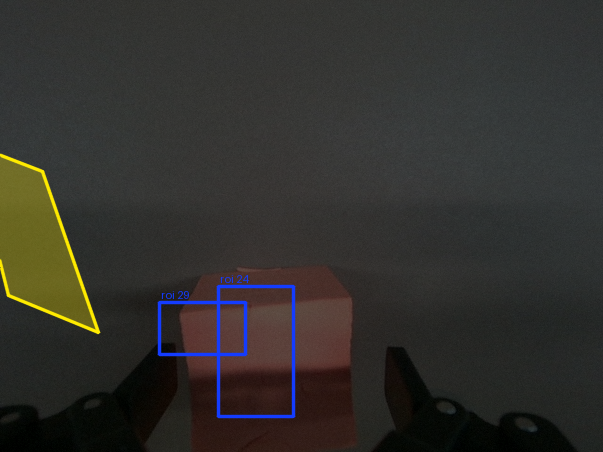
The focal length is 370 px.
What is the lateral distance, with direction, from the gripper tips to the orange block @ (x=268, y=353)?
Left by 0.2cm.
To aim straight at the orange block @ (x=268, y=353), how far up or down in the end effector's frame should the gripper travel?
Up by 2.3cm.
